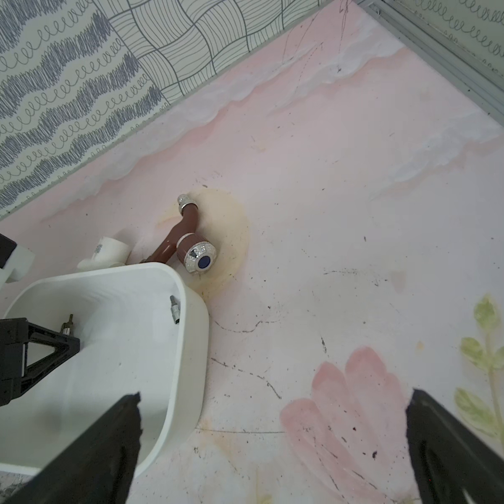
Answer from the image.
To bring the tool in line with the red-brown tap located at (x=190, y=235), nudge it left.
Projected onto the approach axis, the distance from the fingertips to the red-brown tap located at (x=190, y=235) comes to 223 millimeters.
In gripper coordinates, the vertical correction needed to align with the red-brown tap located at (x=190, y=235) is 43 millimeters down.
